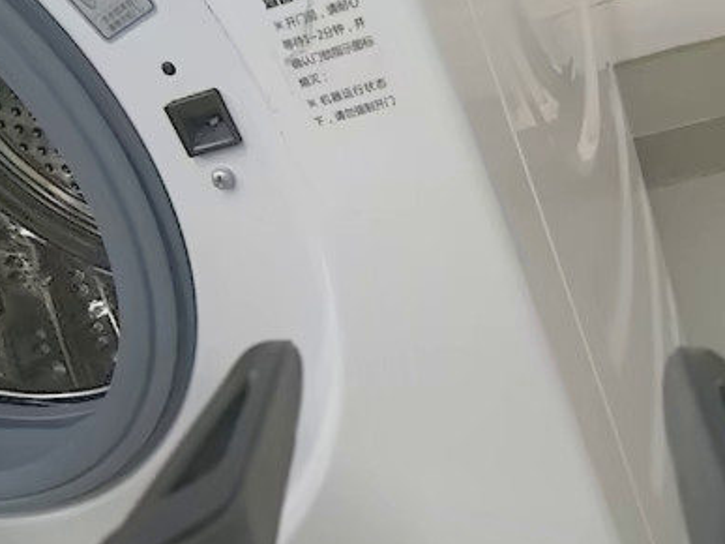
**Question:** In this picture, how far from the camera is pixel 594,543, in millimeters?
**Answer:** Approximately 376 millimeters

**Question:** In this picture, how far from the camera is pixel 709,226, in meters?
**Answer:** Approximately 0.937 meters

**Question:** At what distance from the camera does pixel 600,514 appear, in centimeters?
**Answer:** Approximately 36.7 centimeters

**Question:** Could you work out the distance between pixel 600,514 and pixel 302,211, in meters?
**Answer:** Approximately 0.171 meters

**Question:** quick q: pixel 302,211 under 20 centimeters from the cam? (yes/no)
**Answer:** No

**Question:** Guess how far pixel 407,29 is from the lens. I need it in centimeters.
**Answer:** Approximately 26.9 centimeters

